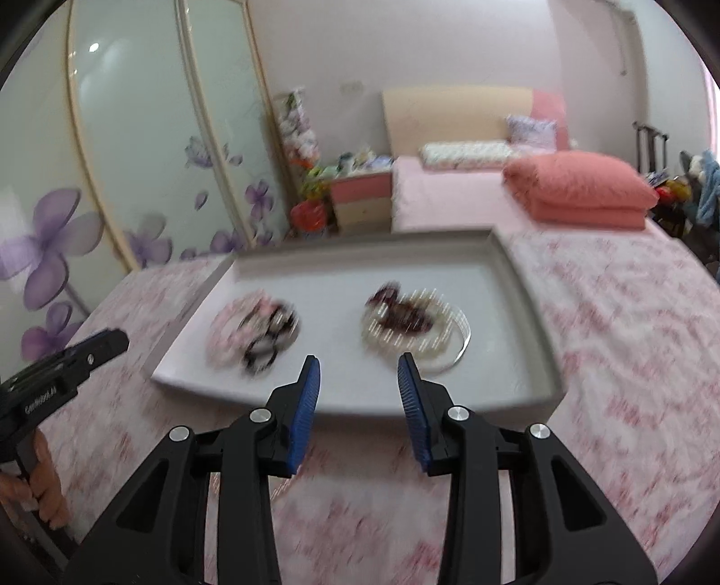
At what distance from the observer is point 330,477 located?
0.464 ft

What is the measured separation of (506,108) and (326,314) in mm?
2229

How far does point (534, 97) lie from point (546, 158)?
116.9 centimetres

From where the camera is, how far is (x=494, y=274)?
25.8 cm

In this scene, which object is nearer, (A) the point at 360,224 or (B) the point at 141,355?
(B) the point at 141,355

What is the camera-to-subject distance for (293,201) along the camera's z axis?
7.531ft

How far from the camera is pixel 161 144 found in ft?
2.990

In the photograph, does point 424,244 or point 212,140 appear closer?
point 424,244

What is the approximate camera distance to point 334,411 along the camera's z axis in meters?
0.144

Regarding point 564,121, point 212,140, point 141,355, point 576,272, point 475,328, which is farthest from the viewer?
point 564,121

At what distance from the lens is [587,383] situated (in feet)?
0.475

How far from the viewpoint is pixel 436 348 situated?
0.202 meters

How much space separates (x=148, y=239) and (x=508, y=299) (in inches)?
49.28

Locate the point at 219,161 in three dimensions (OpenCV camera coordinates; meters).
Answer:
(-0.805, -0.747, 1.321)

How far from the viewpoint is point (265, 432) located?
70mm

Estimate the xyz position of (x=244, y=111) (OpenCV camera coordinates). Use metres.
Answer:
(-0.806, -1.257, 1.516)

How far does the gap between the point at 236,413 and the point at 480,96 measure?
2294 mm
